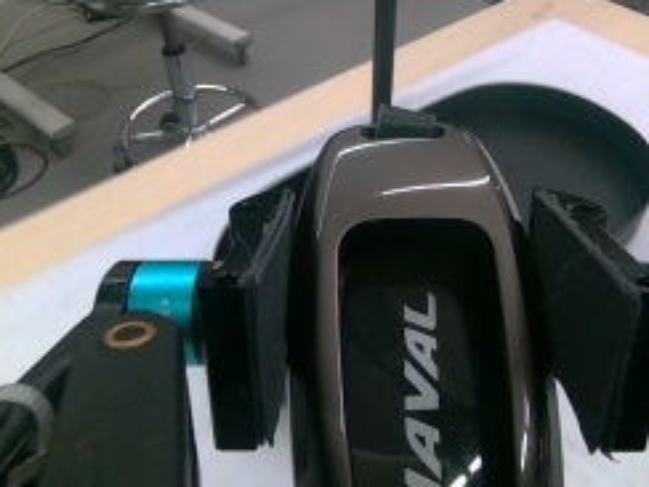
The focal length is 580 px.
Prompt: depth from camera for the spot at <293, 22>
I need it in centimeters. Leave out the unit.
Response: 186.6

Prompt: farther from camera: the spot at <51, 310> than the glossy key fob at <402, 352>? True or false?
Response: true

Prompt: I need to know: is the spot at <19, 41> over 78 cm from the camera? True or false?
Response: true

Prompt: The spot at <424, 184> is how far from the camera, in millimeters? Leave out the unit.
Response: 99

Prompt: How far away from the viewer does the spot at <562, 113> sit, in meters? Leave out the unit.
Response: 0.403

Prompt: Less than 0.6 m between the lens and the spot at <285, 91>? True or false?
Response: false

